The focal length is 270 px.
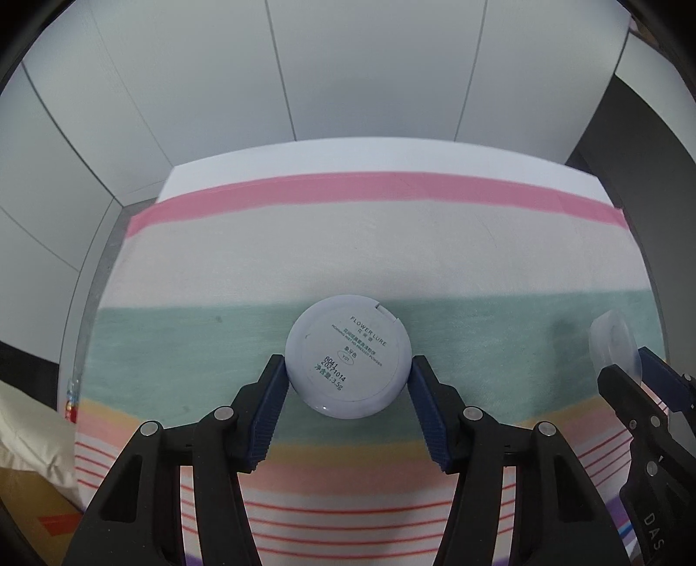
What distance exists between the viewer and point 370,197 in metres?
0.195

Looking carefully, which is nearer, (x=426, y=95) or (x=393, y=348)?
(x=393, y=348)

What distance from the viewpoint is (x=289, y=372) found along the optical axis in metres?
0.118

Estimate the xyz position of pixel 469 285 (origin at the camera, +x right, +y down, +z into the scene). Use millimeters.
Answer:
(82, -6, 165)

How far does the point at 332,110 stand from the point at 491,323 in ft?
2.250

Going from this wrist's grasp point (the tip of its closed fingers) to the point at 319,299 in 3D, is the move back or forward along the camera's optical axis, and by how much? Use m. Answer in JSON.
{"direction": "forward", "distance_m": 0.035}

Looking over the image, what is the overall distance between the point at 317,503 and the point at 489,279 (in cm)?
18.0

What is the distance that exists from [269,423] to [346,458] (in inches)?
2.55

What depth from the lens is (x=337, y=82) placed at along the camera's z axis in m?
0.509

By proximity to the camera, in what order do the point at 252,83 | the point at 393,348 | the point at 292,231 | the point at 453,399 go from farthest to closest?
the point at 252,83 → the point at 292,231 → the point at 393,348 → the point at 453,399

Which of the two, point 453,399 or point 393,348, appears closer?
point 453,399

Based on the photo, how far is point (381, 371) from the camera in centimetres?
11.2

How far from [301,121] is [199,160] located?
51.9 centimetres

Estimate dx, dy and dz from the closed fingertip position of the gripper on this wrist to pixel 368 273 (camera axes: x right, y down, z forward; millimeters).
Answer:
(15, -48, 40)

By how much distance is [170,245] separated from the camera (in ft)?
0.621

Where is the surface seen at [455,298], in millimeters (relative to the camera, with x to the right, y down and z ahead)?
(70, 2, 162)

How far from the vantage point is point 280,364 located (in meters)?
0.114

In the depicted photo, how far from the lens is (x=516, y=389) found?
5.37 inches

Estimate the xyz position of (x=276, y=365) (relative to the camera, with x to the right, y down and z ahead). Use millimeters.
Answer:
(-31, 31, 113)

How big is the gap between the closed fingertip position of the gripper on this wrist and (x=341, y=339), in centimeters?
1.9

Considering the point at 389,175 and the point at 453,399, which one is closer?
the point at 453,399

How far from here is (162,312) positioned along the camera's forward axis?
16.6 cm

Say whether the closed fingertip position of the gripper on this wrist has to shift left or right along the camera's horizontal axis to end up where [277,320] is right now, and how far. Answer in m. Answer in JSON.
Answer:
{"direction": "left", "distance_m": 0.042}

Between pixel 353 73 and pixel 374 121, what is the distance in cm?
16.2

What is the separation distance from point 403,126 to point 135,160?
3.049ft

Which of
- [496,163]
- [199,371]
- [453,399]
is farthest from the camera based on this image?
[496,163]

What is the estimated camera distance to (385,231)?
0.599 feet
